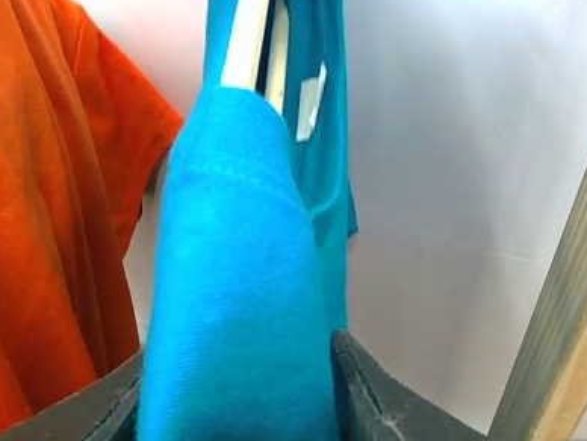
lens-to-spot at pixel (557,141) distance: 36.3 cm.
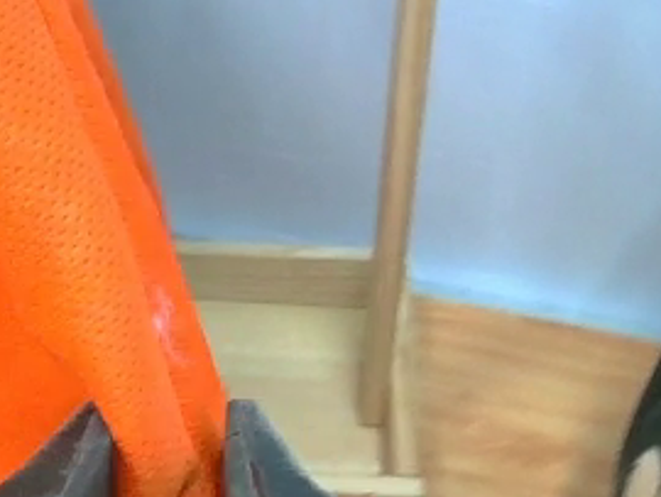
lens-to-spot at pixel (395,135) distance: 53.1 cm.
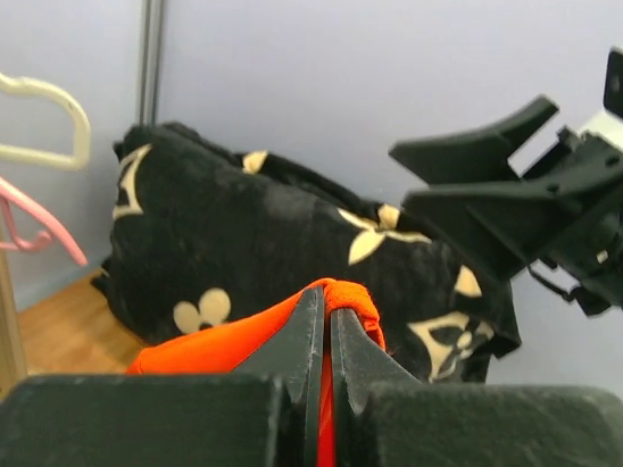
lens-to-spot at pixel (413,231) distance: 63.2 cm.
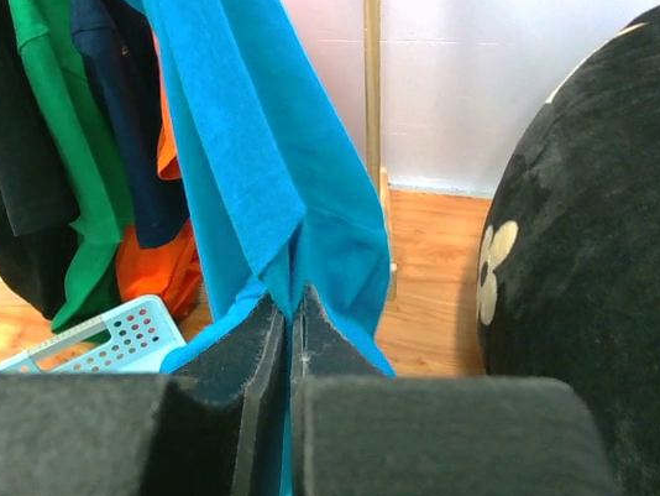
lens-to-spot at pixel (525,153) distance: 46.1 cm.
